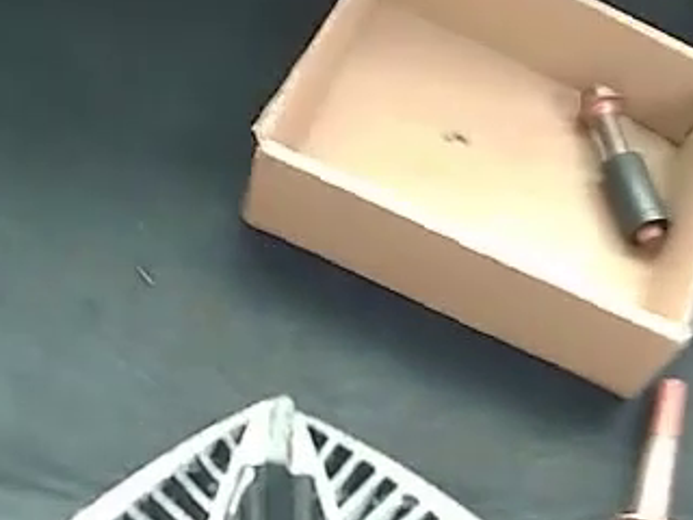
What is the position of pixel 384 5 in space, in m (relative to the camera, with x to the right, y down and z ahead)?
(0.020, -0.136, 0.527)

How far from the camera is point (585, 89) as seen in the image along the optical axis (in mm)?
506

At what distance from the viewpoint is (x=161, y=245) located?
38.7cm

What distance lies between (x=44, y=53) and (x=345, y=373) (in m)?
0.224

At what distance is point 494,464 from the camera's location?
0.336m

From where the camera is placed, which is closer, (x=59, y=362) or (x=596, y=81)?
(x=59, y=362)

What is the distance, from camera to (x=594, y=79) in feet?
1.648

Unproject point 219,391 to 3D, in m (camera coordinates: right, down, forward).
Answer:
(-0.044, 0.046, 0.341)

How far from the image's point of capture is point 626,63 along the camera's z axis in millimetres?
491

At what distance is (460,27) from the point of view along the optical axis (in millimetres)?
519

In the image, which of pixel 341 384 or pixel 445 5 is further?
pixel 445 5

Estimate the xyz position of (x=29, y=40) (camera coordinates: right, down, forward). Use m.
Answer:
(-0.148, -0.103, 0.470)

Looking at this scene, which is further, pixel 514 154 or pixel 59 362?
pixel 514 154

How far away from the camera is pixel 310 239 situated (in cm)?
38.7

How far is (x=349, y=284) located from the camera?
1.265ft

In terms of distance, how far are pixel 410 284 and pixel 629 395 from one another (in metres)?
0.093

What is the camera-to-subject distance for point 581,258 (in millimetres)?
414

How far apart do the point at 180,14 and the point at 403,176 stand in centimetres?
15.5

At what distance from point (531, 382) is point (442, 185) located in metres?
0.108

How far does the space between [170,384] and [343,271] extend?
0.086m

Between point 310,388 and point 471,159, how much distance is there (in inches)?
6.12
